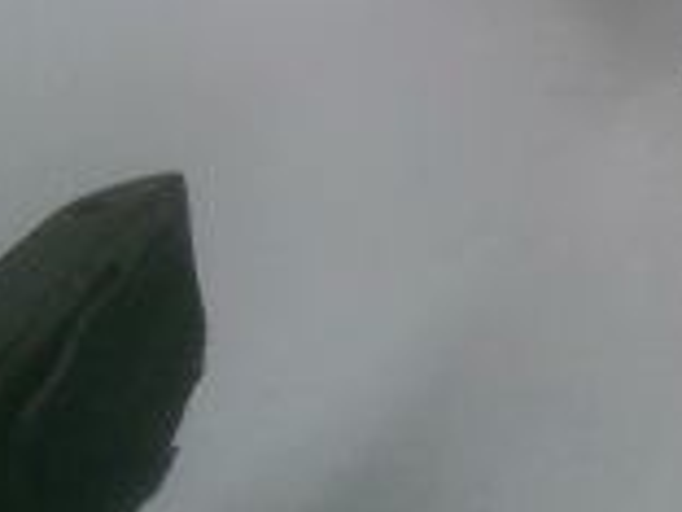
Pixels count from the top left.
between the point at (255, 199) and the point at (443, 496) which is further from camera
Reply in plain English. The point at (255, 199), by depth.
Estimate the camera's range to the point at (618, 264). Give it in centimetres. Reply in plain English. Around 19.0 cm.
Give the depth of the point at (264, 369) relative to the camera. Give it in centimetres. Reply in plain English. Around 17.2 cm.
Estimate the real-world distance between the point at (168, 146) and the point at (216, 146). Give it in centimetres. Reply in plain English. 1.0 cm or so.
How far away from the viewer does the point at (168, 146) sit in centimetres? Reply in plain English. It's roughly 20.1 cm from the lens.
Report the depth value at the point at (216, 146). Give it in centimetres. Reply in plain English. That's 20.2 cm.
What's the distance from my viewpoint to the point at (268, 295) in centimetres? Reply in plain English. The camera is 18.1 cm from the point at (268, 295).
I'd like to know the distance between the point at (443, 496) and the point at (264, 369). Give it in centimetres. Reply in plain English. roughly 3.8 cm
